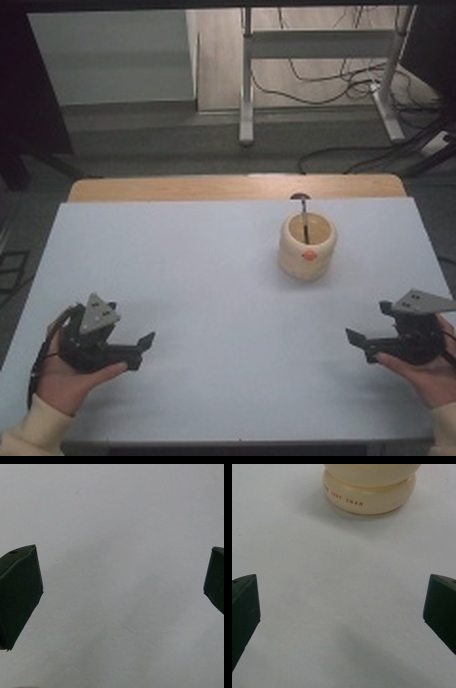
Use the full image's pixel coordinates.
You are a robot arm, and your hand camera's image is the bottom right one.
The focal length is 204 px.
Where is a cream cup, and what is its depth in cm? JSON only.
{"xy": [369, 490], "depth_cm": 19.4}
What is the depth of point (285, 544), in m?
0.206
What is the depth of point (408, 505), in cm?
22.9
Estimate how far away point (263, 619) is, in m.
0.162
